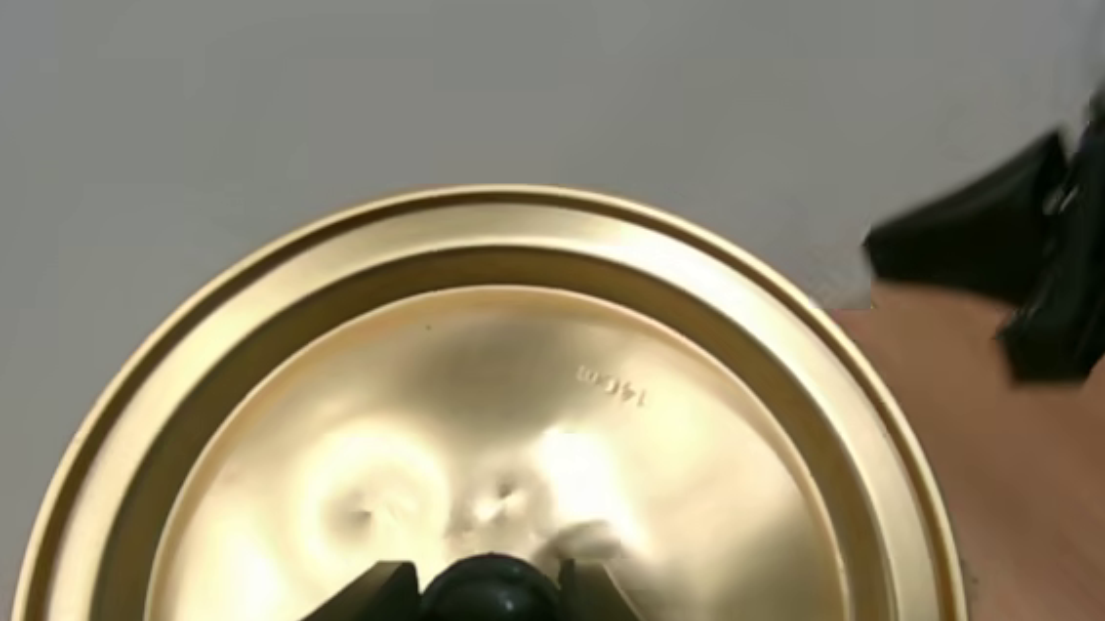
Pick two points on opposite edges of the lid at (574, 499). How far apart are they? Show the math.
Physical size ≈ 16.2 cm
Endpoints: (69, 451), (950, 535)
Size in pixels = √((950 - 69)² + (535 - 451)²) = 885 px
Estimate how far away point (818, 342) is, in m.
0.148
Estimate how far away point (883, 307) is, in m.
0.540
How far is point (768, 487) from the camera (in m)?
0.150
